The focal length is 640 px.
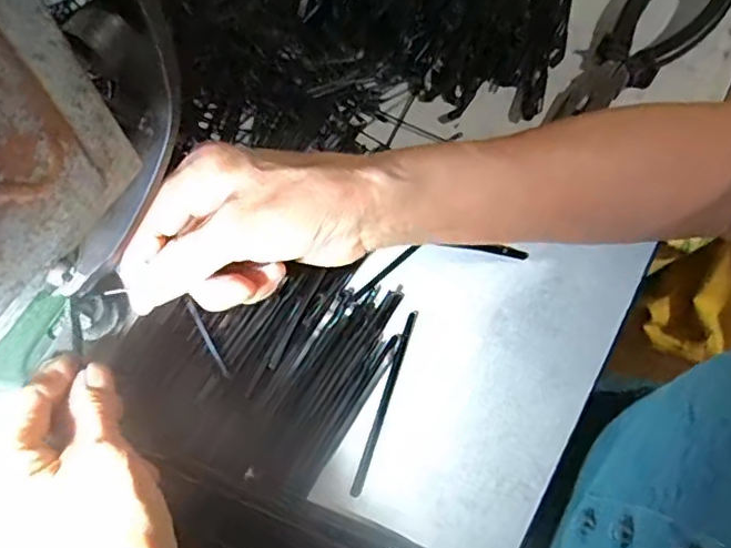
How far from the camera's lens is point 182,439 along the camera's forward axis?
12.28 inches

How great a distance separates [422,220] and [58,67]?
0.16 m

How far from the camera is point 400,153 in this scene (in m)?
0.28

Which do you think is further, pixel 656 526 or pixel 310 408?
pixel 310 408

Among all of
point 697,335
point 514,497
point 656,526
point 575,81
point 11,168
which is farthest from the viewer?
point 697,335

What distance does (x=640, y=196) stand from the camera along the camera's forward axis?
1.000ft

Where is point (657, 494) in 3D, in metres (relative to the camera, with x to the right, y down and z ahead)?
(0.115, 0.087, 0.255)

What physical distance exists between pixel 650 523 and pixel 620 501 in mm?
22

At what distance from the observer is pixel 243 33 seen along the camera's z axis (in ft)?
1.30

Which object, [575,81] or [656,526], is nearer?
[656,526]

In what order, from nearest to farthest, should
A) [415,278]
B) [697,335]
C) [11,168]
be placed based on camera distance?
[11,168] < [415,278] < [697,335]

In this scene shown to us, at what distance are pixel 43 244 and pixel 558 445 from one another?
0.26 m

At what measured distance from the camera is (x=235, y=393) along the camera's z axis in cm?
32.6

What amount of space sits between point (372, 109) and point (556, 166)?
14.1 cm

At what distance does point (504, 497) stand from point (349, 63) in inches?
10.56

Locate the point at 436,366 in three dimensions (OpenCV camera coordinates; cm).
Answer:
(3.8, 5.0, 34.4)

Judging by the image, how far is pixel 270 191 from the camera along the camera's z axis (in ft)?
0.85

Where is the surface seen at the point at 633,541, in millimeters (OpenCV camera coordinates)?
(104, 104, 251)

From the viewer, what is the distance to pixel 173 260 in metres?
0.27

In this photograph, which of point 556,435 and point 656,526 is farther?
point 556,435

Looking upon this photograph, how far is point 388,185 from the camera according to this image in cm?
27.0

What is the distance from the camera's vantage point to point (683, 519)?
0.785 ft

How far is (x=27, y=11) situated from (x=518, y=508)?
29.2 centimetres
